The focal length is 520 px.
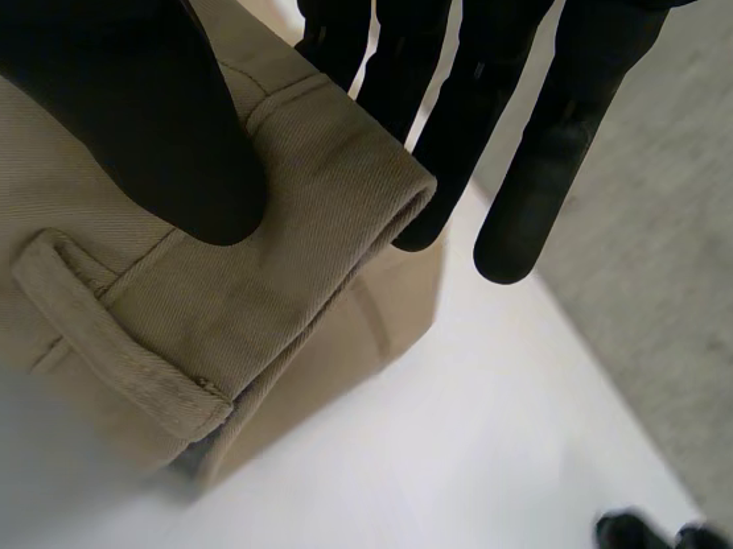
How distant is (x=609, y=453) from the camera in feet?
1.452

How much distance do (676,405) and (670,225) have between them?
0.608 feet

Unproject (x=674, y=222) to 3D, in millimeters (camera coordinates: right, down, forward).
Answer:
(299, -51, 517)

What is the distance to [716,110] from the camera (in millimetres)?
479

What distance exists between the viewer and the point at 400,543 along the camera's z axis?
0.692 ft

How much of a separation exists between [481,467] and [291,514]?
0.446 feet

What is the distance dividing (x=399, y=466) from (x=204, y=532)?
10.0cm

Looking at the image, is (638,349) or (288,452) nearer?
(288,452)

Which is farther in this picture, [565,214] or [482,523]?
[565,214]

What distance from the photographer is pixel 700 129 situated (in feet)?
1.604

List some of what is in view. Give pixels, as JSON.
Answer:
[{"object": "waistband", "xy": [322, 165]}]

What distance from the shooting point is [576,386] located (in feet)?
1.560

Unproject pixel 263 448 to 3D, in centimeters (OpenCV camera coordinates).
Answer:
(-3.7, 6.2, 18.4)

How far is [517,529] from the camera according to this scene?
0.277 m

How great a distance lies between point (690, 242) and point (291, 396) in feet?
1.540

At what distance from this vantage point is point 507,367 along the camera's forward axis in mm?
382

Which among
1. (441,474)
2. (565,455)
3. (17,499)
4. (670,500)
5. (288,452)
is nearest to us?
(17,499)

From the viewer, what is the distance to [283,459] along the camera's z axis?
18.9cm
